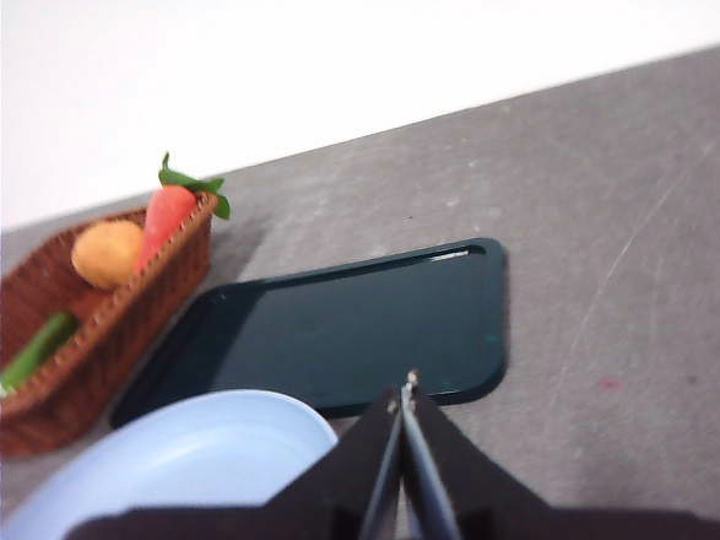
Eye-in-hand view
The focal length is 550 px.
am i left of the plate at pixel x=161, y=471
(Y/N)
N
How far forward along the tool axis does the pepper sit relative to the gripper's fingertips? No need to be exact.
approx. 26 centimetres
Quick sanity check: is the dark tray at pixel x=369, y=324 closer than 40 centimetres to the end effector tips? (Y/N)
Y
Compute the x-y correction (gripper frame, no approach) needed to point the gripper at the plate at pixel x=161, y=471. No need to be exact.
14 centimetres to the left, 14 centimetres down
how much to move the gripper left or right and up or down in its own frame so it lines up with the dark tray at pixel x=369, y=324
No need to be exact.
2 centimetres to the left, 9 centimetres down
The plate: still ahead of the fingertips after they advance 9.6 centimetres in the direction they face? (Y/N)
Y
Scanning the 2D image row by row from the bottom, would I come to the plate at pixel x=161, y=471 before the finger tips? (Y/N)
Y
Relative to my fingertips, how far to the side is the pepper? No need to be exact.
27 centimetres to the left
